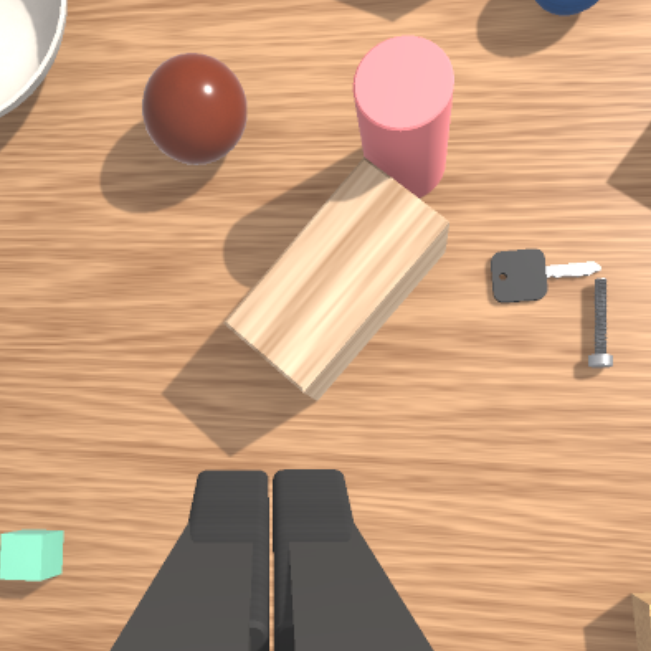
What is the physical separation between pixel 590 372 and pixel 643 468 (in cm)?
5.3

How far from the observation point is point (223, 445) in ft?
1.29

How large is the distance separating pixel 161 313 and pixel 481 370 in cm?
18.0

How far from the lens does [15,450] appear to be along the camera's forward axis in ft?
1.33

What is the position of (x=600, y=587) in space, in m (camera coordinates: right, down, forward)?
(0.135, 0.129, 0.357)

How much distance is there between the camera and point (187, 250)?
41.5cm

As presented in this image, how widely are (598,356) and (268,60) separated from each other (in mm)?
246

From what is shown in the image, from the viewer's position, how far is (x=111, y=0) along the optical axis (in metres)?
0.45

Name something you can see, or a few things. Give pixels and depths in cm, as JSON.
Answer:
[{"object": "bolt", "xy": [600, 327], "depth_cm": 37.1}, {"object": "block", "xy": [341, 278], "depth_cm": 34.5}, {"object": "cylinder", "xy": [405, 109], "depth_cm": 31.9}, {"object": "ball", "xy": [194, 108], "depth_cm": 37.1}, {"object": "key", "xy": [529, 275], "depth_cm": 38.5}, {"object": "cube", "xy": [30, 554], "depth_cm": 37.0}]

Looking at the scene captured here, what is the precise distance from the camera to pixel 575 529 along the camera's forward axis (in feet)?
1.19

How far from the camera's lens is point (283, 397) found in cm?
39.3

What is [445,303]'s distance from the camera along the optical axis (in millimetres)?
391

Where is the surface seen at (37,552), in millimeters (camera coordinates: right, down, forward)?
(-153, 121, 369)

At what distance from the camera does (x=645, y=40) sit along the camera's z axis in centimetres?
40.4
